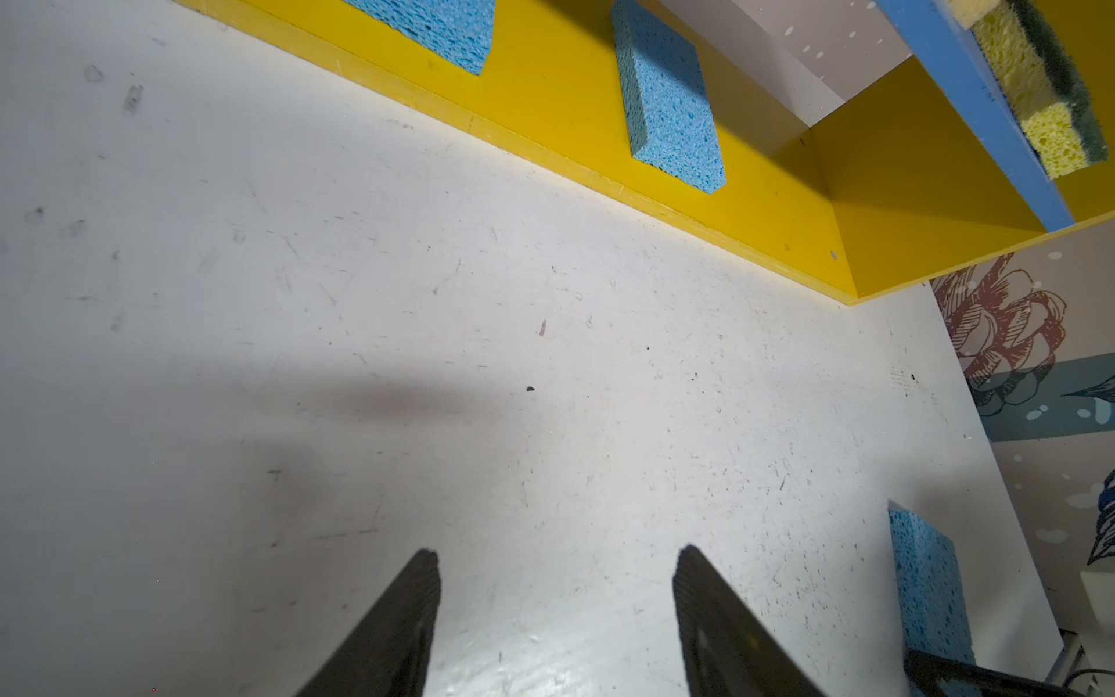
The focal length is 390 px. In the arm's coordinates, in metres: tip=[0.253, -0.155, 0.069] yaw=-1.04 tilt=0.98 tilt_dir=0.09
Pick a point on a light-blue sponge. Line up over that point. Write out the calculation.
Light-blue sponge: pixel (671, 129)
Spot straight below the gripper: (466, 545)
Gap right in the picture ≈ 0.104 m
Gap up in the picture ≈ 0.220 m
Picture right, in the arm's axes = (cos(yaw), sin(yaw)) = (cos(-1.04), sin(-1.04)) = (0.506, -0.862)
Picture up, in the arm's axes = (-sin(yaw), cos(yaw)) = (0.862, 0.506)
Move = gap right × picture right + gap up × picture up = 0.104 × (0.506, -0.862) + 0.220 × (0.862, 0.506) = (0.242, 0.022) m
Goal = tip + move = (0.253, -0.155) + (0.242, 0.022) = (0.495, -0.133) m
Distance to move = √(0.242² + 0.022²) = 0.243 m
Already lined up (within 0.02 m)? 0.243 ≥ 0.02, so no
